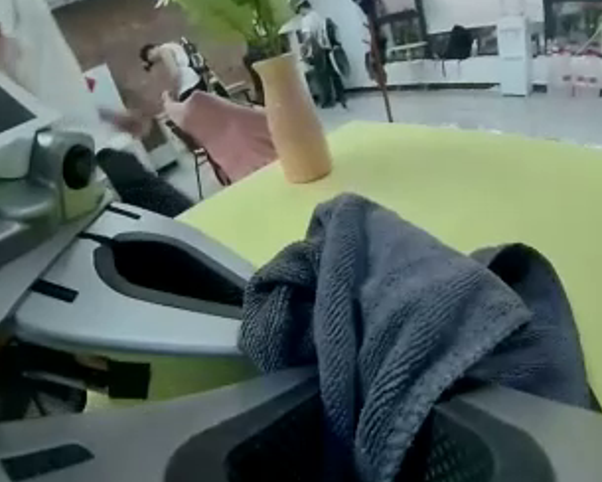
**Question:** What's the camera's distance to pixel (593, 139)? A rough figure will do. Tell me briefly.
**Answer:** I'd say 1.5 m.

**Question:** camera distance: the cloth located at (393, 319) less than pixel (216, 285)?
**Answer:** Yes.

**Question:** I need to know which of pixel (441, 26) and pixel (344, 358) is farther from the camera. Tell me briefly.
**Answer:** The more distant is pixel (441, 26).

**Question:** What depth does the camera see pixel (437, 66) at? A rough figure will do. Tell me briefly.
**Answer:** Estimated at 3.3 m.

